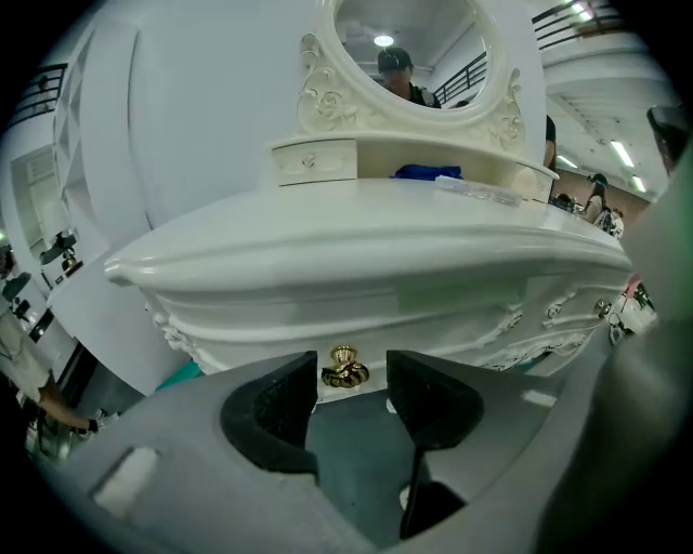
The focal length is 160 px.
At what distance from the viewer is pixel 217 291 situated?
61 mm

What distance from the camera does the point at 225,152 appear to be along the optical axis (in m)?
0.359

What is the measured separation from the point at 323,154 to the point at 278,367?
33.5cm

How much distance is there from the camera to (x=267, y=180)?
1.361ft

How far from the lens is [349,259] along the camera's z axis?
0.057m

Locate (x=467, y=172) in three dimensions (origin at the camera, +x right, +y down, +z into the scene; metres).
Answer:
(0.313, -0.264, 0.337)

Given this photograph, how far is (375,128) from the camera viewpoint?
322 millimetres

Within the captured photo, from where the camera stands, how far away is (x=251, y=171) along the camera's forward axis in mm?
399

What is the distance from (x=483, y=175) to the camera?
328 mm

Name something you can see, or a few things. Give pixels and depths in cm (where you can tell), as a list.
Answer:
- gold drawer knob (344, 369)
- small shelf drawer (315, 161): 27.4 cm

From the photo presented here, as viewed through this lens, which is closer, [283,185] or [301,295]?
[301,295]

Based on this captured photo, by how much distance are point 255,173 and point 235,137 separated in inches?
5.11

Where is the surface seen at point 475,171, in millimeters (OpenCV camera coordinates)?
(335, -267, 327)

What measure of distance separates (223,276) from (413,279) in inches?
3.39

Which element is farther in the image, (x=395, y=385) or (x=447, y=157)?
(x=447, y=157)

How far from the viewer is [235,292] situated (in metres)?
0.066

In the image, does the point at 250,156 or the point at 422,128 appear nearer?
the point at 422,128

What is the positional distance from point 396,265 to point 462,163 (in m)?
0.461
